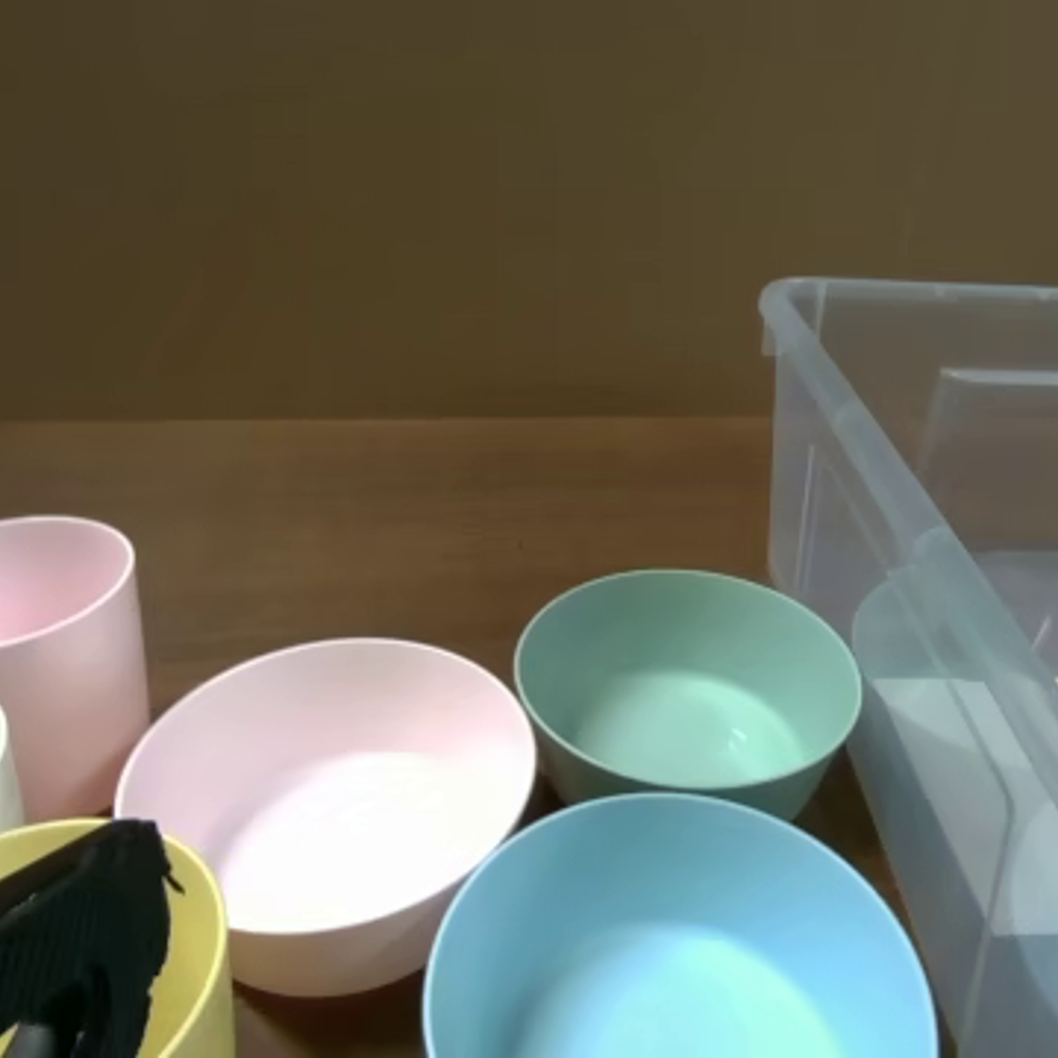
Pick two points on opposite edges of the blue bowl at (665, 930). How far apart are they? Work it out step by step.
Real size ≈ 11.3 cm
Opposite edges: (445, 925), (897, 925)
Size in pixels = 897 - 445 = 452 px
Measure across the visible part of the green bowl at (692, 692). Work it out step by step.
Real size ≈ 11.7 cm
Opposite edges: (514, 677), (860, 704)
Size in pixels = √((860 - 514)² + (704 - 677)²) = 347 px
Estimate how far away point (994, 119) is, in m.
0.562
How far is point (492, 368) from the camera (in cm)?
59.9
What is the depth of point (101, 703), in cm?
29.6
